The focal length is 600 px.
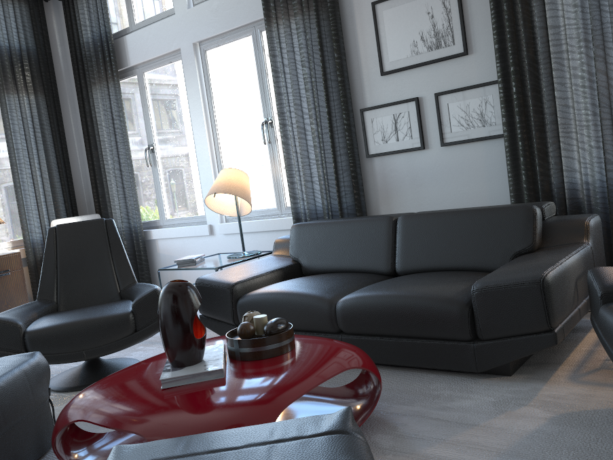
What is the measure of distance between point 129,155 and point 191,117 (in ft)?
2.65

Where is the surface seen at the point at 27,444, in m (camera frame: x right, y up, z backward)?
(-0.99, -0.76, -2.17)

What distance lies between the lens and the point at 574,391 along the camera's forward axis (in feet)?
7.04

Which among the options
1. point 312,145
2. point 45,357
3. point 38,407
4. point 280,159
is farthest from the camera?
point 280,159

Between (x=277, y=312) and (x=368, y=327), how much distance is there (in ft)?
1.68

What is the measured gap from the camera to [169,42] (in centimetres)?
500

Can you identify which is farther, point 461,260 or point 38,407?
point 461,260

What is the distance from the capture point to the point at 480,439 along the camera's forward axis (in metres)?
1.88

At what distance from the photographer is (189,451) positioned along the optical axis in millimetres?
1252

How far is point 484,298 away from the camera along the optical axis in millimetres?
2274

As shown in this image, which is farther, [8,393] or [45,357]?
[45,357]

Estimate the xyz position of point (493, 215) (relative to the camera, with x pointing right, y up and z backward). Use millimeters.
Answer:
(888, 68, -2841)

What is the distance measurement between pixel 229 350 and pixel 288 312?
31.3 inches

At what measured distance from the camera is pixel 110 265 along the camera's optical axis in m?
3.50

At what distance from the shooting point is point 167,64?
16.8ft

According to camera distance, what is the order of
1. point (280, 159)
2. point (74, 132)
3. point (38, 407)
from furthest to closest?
point (74, 132) > point (280, 159) > point (38, 407)

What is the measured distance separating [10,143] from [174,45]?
1723 mm

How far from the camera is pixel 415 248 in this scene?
3074 mm

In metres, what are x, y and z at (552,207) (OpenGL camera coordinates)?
(1.19, 0.11, -2.89)

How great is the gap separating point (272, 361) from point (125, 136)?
3898mm

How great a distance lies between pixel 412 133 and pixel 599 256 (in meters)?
1.44

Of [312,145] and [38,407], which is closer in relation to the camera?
[38,407]

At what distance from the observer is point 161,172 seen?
5.41 meters
